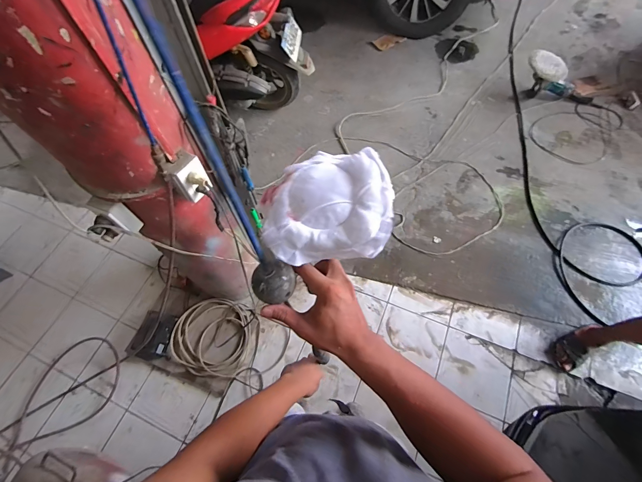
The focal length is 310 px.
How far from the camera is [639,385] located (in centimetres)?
146.1

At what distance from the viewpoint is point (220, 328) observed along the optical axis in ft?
5.14

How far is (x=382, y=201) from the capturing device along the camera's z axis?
0.36 meters

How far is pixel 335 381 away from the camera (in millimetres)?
1462

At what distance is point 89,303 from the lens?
1.69m

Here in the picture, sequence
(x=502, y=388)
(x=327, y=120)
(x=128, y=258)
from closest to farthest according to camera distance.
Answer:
(x=502, y=388)
(x=128, y=258)
(x=327, y=120)

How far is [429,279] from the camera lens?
5.504 feet

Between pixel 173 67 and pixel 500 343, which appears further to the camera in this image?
pixel 500 343

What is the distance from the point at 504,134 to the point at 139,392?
2640mm

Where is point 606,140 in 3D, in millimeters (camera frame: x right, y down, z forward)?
(1922, -677, 2117)

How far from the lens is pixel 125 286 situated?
68.76 inches

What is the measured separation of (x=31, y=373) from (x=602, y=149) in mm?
3600

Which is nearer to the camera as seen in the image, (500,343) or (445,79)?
(500,343)

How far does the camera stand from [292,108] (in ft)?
7.77

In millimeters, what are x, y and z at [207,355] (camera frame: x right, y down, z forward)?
(-547, 552, 1516)

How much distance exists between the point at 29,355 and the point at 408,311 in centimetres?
195.6

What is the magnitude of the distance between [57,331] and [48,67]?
1675 mm

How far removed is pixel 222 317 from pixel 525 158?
207.9 centimetres

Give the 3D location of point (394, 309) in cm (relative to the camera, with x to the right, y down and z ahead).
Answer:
(37.4, 34.8, 159.9)

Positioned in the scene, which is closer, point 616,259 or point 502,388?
point 502,388

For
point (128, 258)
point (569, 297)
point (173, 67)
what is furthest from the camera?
point (128, 258)

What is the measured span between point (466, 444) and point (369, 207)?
10.90 inches

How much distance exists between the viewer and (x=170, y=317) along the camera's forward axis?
1.52 meters
